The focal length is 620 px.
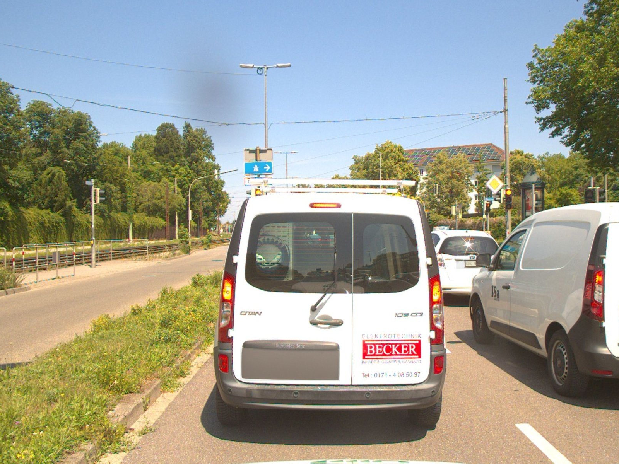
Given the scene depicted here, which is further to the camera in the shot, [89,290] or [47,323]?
[89,290]

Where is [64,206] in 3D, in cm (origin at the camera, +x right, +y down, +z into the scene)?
(-2188, -217, 5652)

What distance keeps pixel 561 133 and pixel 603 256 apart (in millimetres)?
43451

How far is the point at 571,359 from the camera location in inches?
228

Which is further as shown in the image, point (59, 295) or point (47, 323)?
point (59, 295)

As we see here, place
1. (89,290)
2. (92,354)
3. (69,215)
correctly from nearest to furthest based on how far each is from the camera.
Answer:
1. (92,354)
2. (89,290)
3. (69,215)

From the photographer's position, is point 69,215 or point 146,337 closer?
point 146,337

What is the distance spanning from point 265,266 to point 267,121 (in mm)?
24392

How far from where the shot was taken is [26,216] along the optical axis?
4893 cm

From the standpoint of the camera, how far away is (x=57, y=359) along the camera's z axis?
6.67m

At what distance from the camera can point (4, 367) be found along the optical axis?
7.11m

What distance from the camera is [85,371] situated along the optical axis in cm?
580

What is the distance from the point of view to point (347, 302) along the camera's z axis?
4342 millimetres

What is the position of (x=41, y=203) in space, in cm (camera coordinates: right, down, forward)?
(-2329, -235, 5493)

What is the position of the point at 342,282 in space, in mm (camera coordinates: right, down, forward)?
(232, 334, 4379)

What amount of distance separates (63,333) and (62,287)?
908cm

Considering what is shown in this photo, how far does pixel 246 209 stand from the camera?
4.62 metres

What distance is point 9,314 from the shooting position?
12.0 metres

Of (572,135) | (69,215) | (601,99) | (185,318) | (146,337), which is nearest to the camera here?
(146,337)

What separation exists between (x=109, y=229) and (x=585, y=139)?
50.3m

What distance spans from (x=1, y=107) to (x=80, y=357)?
134 feet

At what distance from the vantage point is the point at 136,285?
1821cm

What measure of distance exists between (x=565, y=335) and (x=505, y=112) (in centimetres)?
3687
